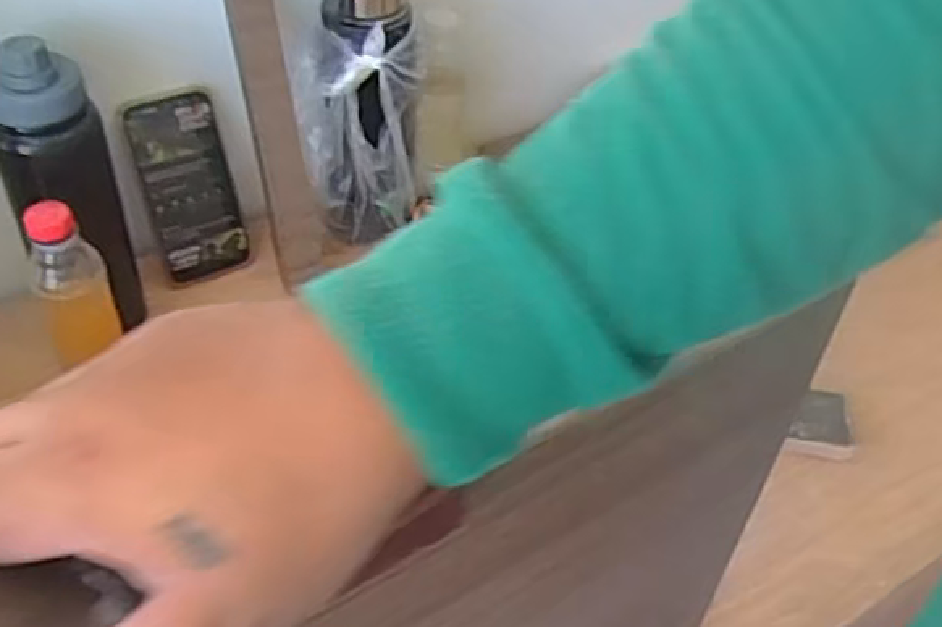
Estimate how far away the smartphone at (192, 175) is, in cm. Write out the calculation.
Edges: (161, 96), (209, 276)
True size across the line of sight ≈ 17.0 cm
Apparent size = √((209 - 161)² + (276 - 96)²) = 186 px
Focal length ≈ 960 px
Depth = focal length · true size / apparent size = 960 · 17.0 / 186 = 87.7 cm
